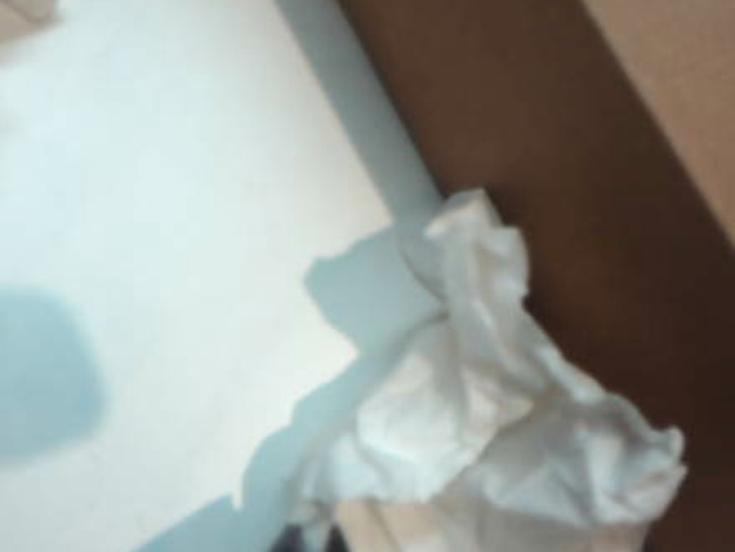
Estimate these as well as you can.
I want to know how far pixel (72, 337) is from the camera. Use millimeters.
~126 millimeters.

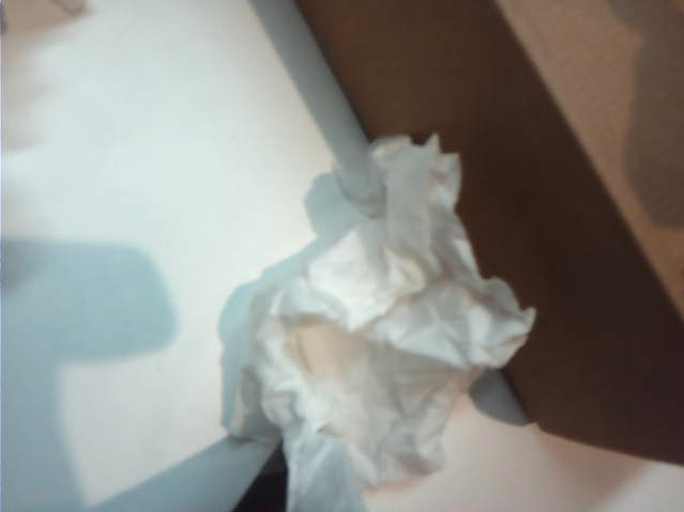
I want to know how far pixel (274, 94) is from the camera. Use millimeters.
~129 millimeters.

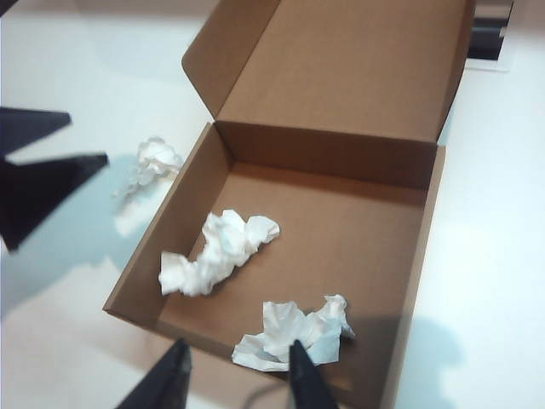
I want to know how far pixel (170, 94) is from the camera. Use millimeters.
~494 millimeters.

